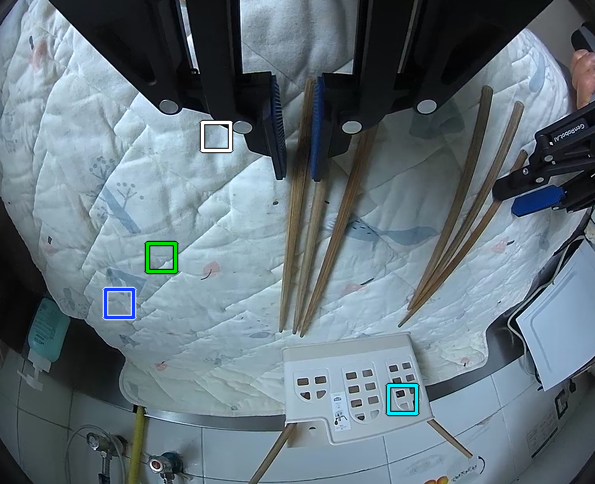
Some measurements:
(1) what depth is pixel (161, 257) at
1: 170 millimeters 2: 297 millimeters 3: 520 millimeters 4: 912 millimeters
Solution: 1: 170 millimeters
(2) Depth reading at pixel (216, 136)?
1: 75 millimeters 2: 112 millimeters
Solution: 2: 112 millimeters
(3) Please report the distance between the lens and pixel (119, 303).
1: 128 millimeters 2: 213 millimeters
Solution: 2: 213 millimeters
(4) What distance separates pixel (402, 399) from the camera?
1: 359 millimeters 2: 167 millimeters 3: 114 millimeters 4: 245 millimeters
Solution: 4: 245 millimeters
